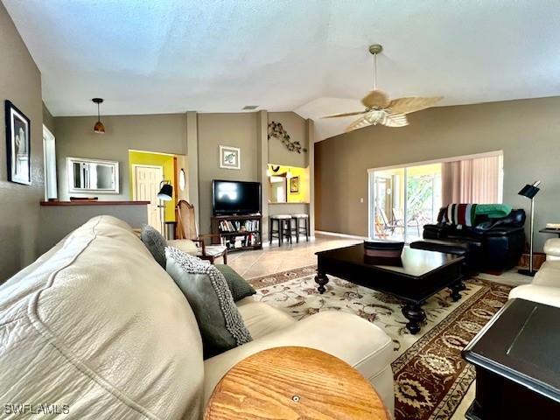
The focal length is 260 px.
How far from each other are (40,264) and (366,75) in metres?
4.36

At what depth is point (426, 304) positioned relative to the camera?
2418 mm

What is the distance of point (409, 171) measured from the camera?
251 inches

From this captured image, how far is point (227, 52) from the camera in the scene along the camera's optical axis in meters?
2.91

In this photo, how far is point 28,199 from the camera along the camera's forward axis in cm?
231

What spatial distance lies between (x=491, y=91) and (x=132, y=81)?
5.06 m

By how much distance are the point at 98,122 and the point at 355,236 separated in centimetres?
610

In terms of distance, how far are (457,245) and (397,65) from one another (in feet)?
7.87

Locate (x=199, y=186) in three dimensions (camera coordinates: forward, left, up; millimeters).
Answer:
(5262, 1640, 475)

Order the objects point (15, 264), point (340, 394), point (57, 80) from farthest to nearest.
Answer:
point (57, 80) > point (15, 264) > point (340, 394)

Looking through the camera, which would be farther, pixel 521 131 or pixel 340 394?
pixel 521 131

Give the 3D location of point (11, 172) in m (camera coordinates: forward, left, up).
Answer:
(1.91, 1.99, 0.28)

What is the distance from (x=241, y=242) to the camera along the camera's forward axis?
5395mm

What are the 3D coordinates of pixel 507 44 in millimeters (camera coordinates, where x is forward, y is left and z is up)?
(2551, -2263, 1646)

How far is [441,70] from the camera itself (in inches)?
129

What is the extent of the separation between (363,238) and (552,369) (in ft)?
20.1

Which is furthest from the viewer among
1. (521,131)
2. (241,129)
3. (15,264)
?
(241,129)

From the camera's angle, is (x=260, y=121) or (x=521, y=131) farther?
(x=260, y=121)

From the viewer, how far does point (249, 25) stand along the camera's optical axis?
252 centimetres

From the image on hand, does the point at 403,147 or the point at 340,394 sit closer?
the point at 340,394

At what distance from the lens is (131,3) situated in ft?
6.23

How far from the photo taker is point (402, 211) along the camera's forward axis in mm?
6523

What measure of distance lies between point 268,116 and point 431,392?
576 cm
